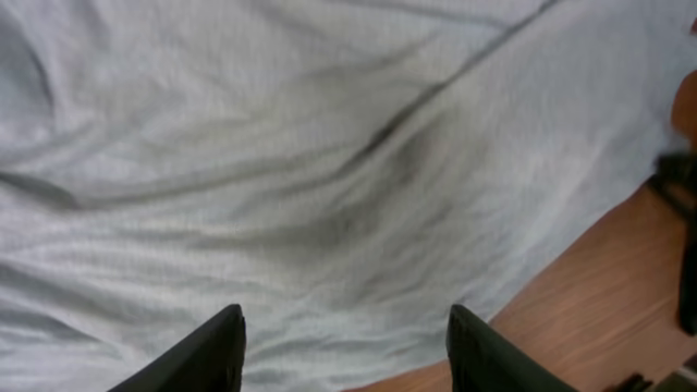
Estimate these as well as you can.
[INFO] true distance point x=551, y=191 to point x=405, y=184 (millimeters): 167
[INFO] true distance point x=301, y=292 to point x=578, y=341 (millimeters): 371
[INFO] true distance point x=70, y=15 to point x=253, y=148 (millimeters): 97
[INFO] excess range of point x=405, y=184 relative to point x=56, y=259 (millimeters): 82
